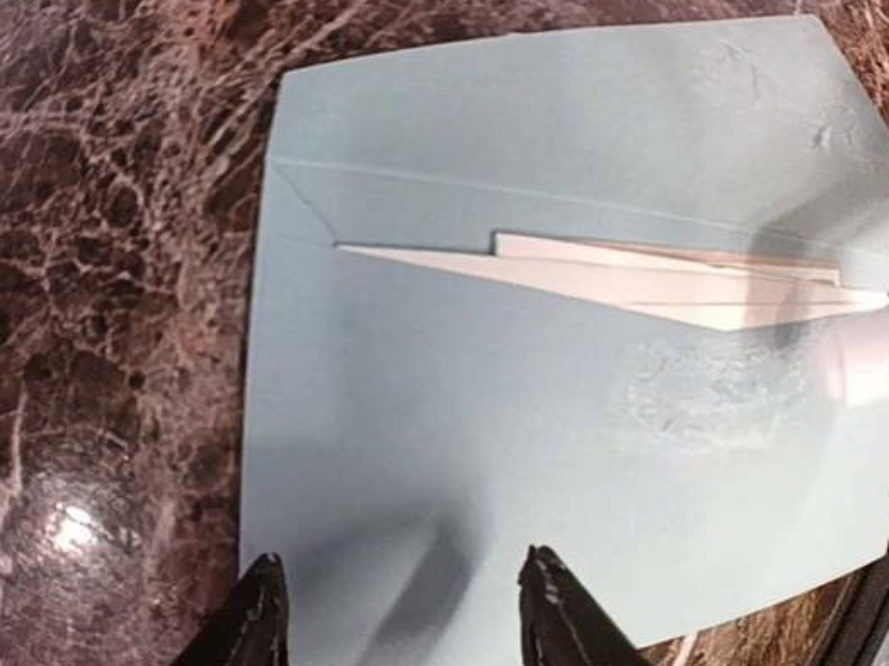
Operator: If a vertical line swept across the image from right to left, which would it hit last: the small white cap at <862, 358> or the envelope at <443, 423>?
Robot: the envelope
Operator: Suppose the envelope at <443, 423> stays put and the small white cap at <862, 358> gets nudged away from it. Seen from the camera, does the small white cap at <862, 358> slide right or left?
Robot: right
